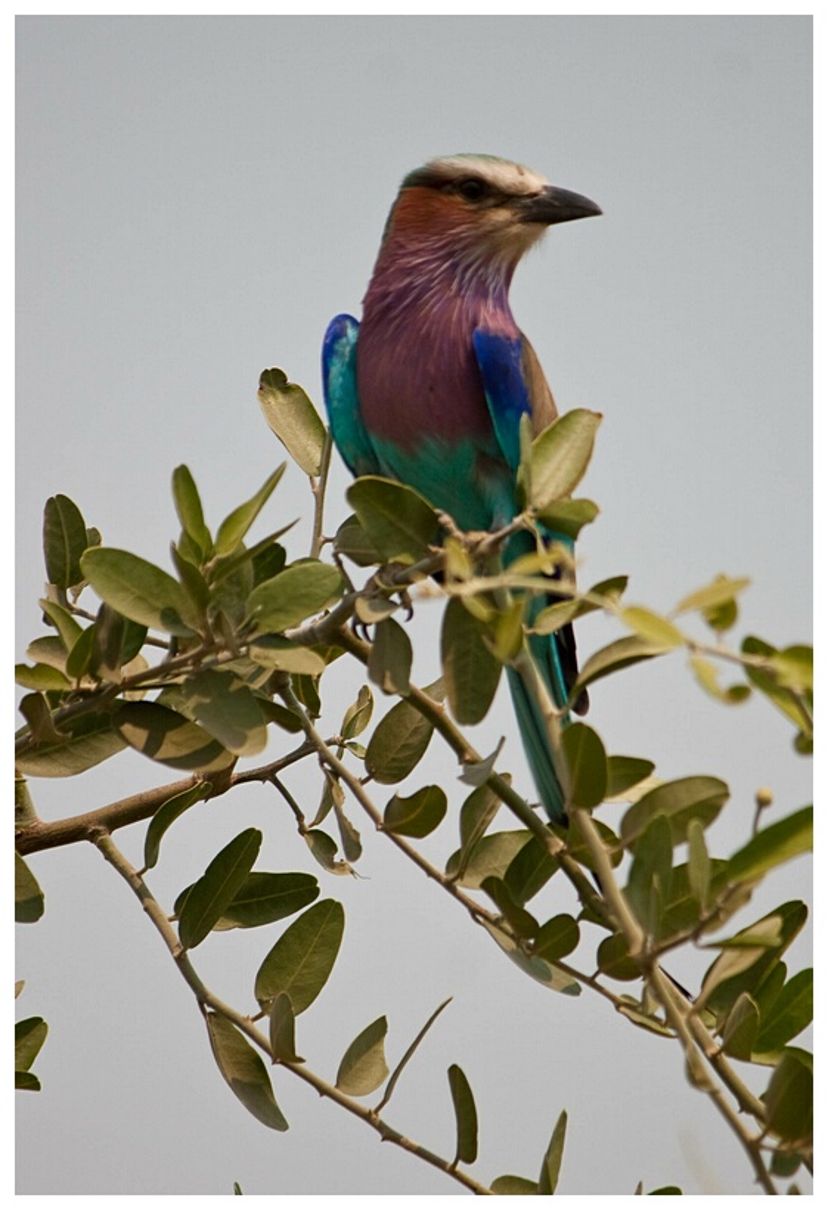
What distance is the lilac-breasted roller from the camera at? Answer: 38 in
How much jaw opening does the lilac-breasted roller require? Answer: 4 in
